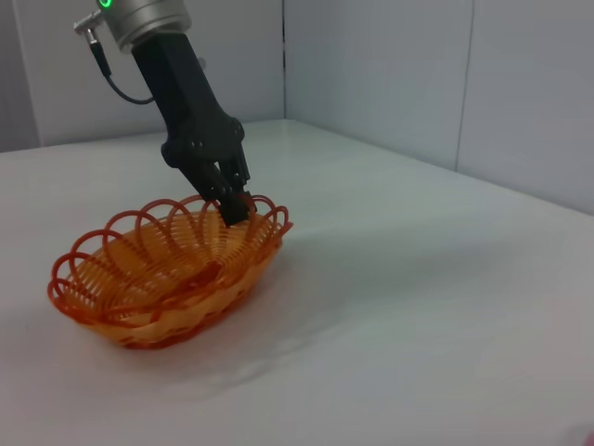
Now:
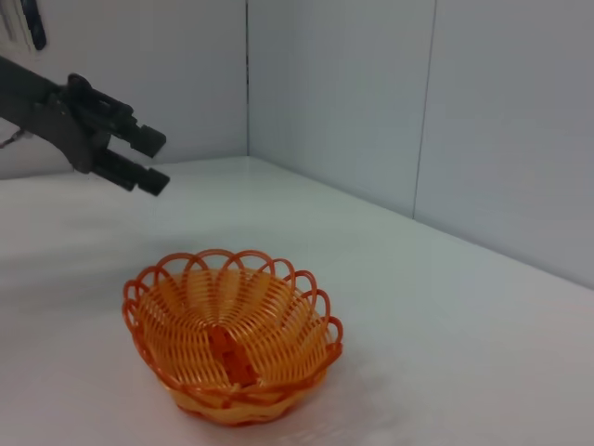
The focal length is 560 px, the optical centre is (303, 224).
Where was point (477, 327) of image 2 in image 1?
[528, 267]
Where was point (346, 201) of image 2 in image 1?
[387, 157]
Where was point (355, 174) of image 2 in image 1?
[395, 130]
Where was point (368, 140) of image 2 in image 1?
[408, 95]
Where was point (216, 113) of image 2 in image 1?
[252, 77]
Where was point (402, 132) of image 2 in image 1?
[443, 83]
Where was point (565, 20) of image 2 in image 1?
out of view
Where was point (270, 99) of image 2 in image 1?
[306, 60]
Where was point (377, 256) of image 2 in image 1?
[422, 206]
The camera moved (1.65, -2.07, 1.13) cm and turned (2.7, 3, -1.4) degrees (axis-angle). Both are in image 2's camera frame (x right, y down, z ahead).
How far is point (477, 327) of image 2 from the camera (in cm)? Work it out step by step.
Same point in image 1: (528, 267)
Lens distortion: small
Corrected for the turn = (528, 267) rotated by (-2.7, -3, 1.4) degrees = (494, 298)
Disparity in y = 298 - 327 = -29 px
Pixels from centre = 298 - 224 = 74 px
Depth = (focal length · move down - pixels from centre · move ahead) / disparity = (560 · (-2.07) - 74 · 1.13) / (-29) = (-1159.2 - 83.62) / (-29) = -1242.82 / (-29) = 42.9 cm
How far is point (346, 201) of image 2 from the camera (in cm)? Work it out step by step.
Same point in image 1: (387, 157)
Lens distortion: small
Corrected for the turn = (387, 157) rotated by (-2.7, -3, 1.4) degrees = (358, 186)
Disparity in y = 186 - 201 = -15 px
Pixels from centre = 186 - 224 = -38 px
Depth = (focal length · move down - pixels from centre · move ahead) / disparity = (560 · (-2.07) - (-38) · 1.13) / (-15) = (-1159.2 - (-42.94)) / (-15) = -1116.26 / (-15) = 74.4 cm
